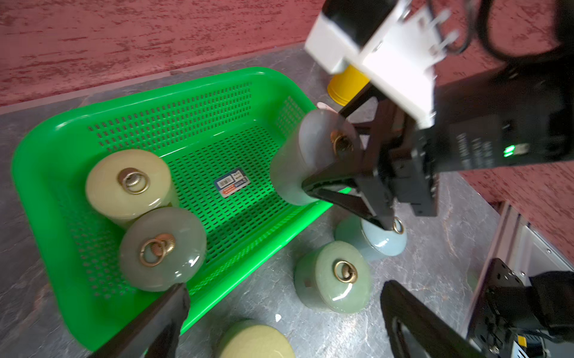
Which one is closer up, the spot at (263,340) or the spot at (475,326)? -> spot at (263,340)
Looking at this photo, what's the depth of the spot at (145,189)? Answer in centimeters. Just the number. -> 22.3
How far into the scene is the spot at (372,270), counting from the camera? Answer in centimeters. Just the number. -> 36.1
